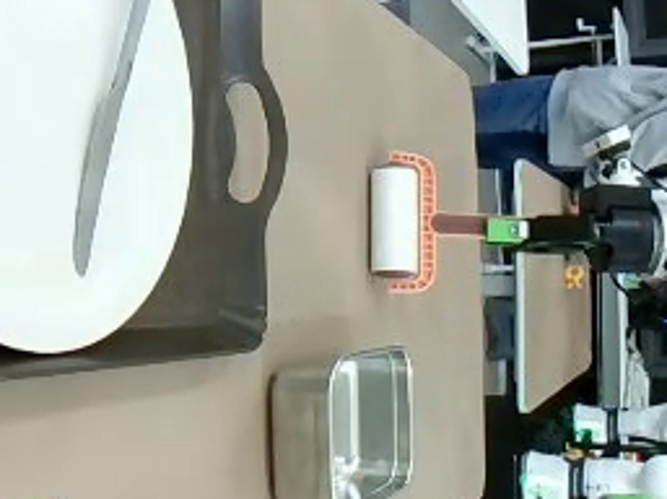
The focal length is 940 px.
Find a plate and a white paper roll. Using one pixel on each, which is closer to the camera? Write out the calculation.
Plate: at (9, 284), depth ~ 42.4 cm
White paper roll: at (395, 193), depth ~ 89.2 cm
Comparison: 42.4 < 89.2
Answer: plate
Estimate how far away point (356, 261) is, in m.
0.870
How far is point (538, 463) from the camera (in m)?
2.257
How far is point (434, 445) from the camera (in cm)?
107.6
